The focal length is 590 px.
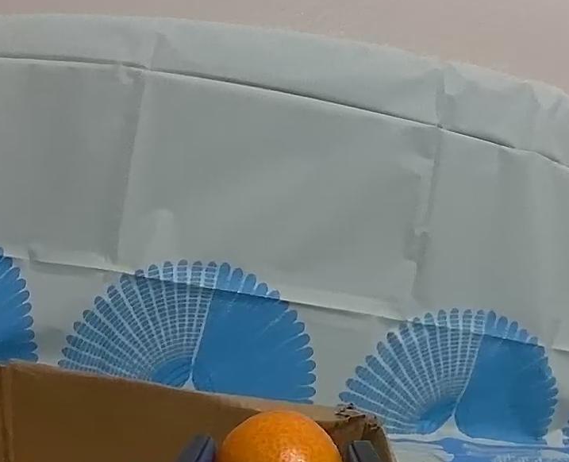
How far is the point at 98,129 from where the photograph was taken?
23.81 inches

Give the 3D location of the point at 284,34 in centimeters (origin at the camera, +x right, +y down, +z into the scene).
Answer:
(0.0, -22.4, 64.9)

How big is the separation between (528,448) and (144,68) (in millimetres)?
610

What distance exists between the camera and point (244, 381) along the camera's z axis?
61.3 cm

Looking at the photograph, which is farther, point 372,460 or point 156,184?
point 156,184

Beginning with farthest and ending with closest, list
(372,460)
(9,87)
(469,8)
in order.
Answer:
(469,8) > (9,87) > (372,460)

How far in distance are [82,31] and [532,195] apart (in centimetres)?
54.5

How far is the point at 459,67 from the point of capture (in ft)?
2.19

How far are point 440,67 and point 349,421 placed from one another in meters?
0.44

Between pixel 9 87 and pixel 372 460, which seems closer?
pixel 372 460

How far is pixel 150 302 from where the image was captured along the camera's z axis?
0.60 m

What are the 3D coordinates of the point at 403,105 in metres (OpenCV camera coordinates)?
(0.132, -0.142, 0.646)

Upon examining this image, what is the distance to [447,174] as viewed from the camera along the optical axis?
0.65 m

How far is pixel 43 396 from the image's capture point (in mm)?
395

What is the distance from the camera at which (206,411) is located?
397 millimetres

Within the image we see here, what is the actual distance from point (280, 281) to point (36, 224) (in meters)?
0.27

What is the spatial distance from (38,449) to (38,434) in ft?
0.05

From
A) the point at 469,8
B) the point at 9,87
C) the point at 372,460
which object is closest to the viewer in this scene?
the point at 372,460

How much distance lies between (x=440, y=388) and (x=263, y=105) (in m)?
0.36

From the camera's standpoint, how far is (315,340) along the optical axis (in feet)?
2.04

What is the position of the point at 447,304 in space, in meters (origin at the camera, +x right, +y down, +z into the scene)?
(0.181, 0.079, 0.638)

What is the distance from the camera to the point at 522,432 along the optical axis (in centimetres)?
64.1
